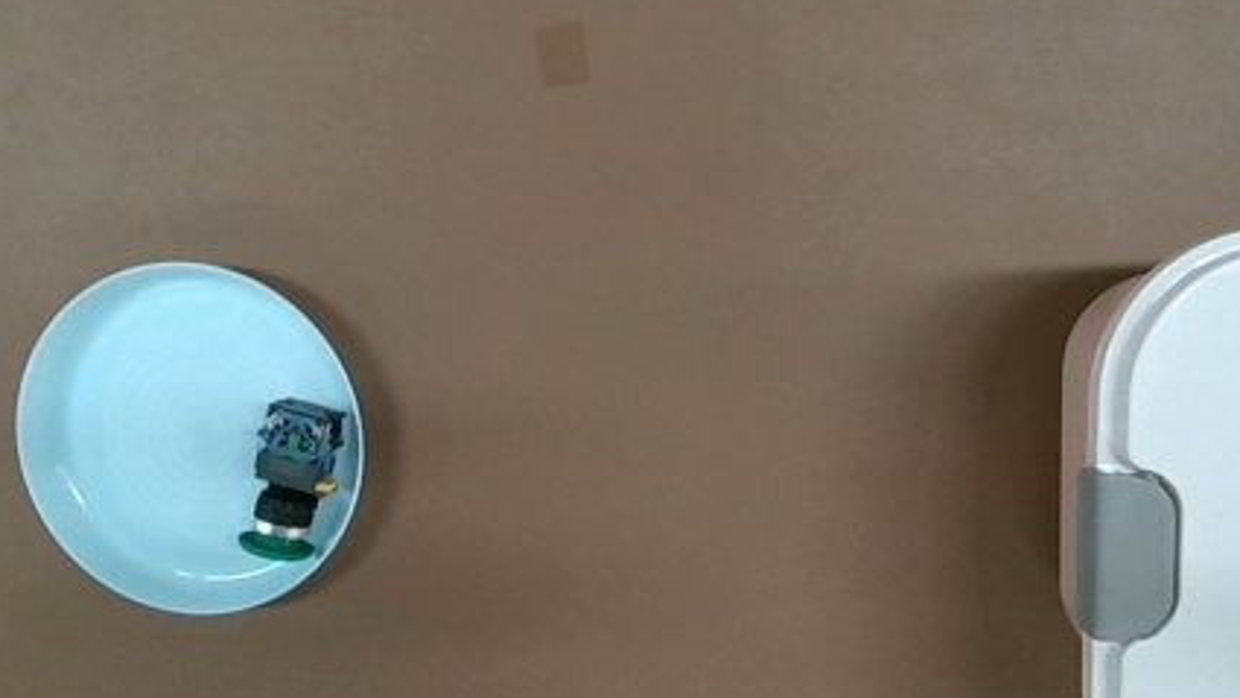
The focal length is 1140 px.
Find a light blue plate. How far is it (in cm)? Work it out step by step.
Pixel: (156, 369)
Edge pixels: (191, 264), (191, 614)
Span in pixels = 614 - 264 = 350 px
Physical span ≈ 18.4 cm
Distance from the camera = focal length · physical span / span in pixels = 1140 · 18.4 / 350 = 59.9 cm
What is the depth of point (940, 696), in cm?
59.4
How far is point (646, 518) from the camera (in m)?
0.590
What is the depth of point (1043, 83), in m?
0.543
